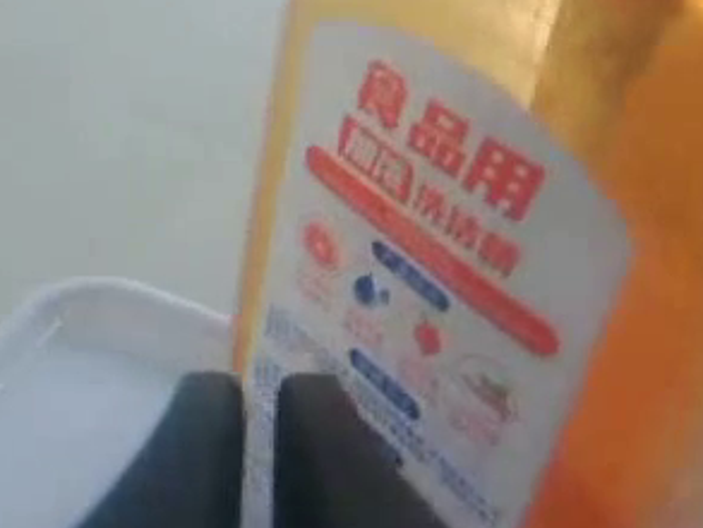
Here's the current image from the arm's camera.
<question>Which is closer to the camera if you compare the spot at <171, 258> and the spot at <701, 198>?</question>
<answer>The spot at <701, 198></answer>
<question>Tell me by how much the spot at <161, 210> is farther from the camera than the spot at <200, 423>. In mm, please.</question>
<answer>304mm</answer>
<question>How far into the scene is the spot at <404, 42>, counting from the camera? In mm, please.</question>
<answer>165mm</answer>
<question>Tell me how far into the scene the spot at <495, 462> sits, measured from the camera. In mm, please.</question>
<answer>184mm</answer>
